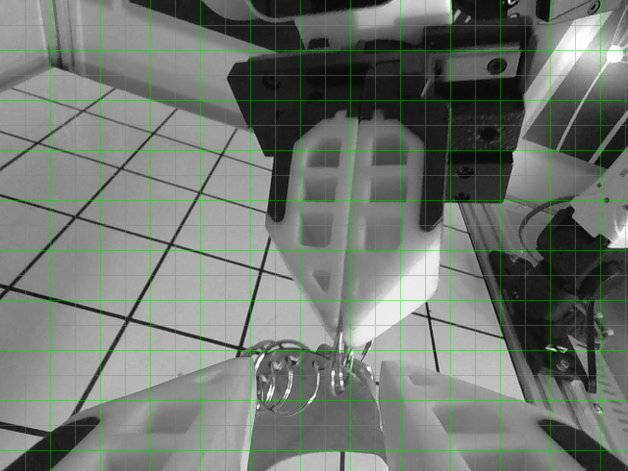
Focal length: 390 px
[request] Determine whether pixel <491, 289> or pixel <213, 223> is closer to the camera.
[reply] pixel <213, 223>
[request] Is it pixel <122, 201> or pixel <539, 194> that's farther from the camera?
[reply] pixel <539, 194>
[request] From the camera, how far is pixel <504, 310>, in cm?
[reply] 49.6
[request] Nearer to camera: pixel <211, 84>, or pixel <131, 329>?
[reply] pixel <131, 329>
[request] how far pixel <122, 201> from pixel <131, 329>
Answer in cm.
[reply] 17.0
